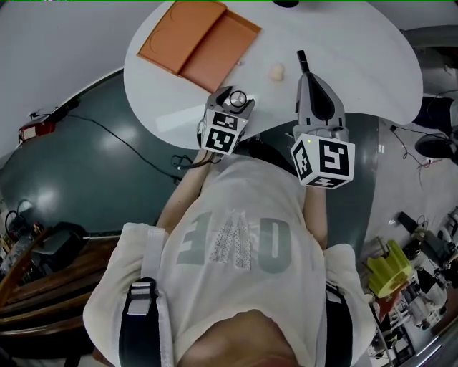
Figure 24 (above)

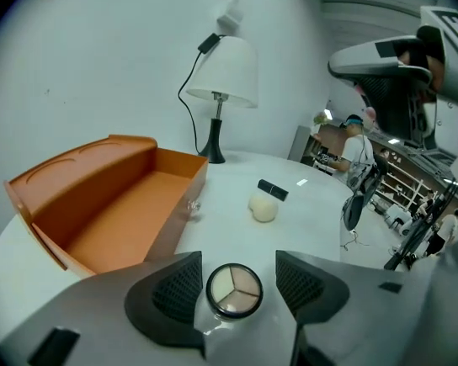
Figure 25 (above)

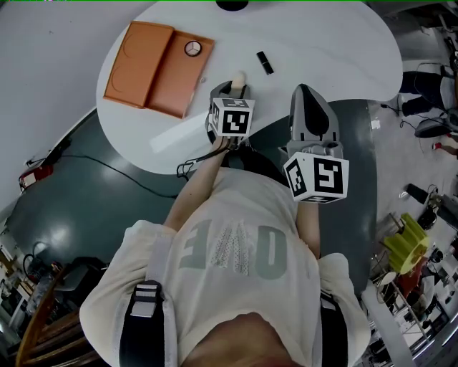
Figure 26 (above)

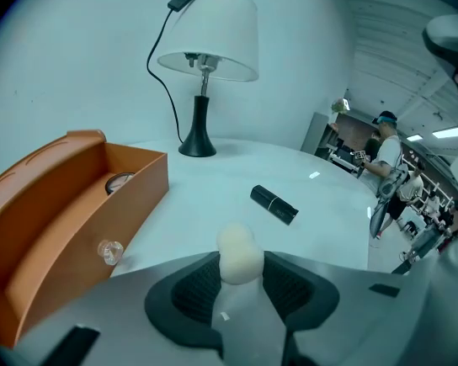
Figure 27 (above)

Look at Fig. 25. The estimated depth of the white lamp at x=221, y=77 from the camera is twenty-six centimetres.
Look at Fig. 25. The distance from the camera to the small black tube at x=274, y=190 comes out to twenty-eight centimetres.
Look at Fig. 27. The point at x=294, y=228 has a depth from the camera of sixteen centimetres.
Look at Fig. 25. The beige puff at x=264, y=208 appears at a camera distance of nineteen centimetres.
